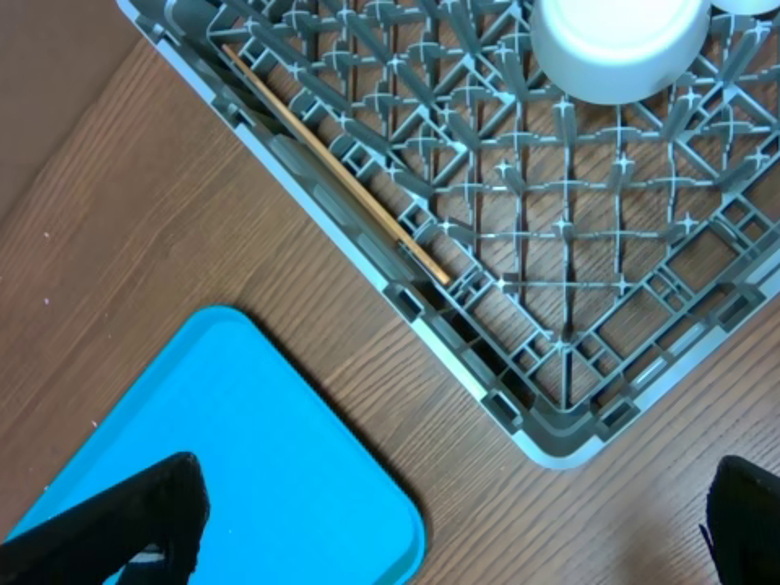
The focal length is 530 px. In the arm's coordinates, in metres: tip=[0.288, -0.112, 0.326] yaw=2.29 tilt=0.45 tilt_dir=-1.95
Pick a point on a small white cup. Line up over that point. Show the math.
Small white cup: at (616, 47)
Spot straight below the gripper: (548, 324)
Error right in the image ≈ 0.044 m
Error up in the image ≈ 0.174 m
Image right, in the arm's axes = (cos(yaw), sin(yaw)) = (cos(2.29), sin(2.29)) = (-0.659, 0.752)
Image up, in the arm's axes = (-sin(yaw), cos(yaw)) = (-0.752, -0.659)
Move = error right * image right + error up * image up = 0.044 * (-0.659, 0.752) + 0.174 * (-0.752, -0.659) = (-0.160, -0.082) m
Goal = tip + move = (0.288, -0.112) + (-0.160, -0.082) = (0.128, -0.194) m
Length of the move = sqrt((-0.160)^2 + (-0.082)^2) = 0.180 m
Lined up already (within 0.02 m)? 0.180 >= 0.02, so no
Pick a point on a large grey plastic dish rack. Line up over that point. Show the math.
Large grey plastic dish rack: at (725, 176)
Spot straight below the gripper: (548, 324)
Error right in the image ≈ 0.123 m
Error up in the image ≈ 0.107 m
Image right, in the arm's axes = (cos(yaw), sin(yaw)) = (cos(2.29), sin(2.29)) = (-0.659, 0.752)
Image up, in the arm's axes = (-sin(yaw), cos(yaw)) = (-0.752, -0.659)
Move = error right * image right + error up * image up = 0.123 * (-0.659, 0.752) + 0.107 * (-0.752, -0.659) = (-0.162, 0.022) m
Goal = tip + move = (0.288, -0.112) + (-0.162, 0.022) = (0.126, -0.090) m
Length of the move = sqrt((-0.162)^2 + 0.022^2) = 0.163 m
Lined up already (within 0.02 m)? 0.163 >= 0.02, so no
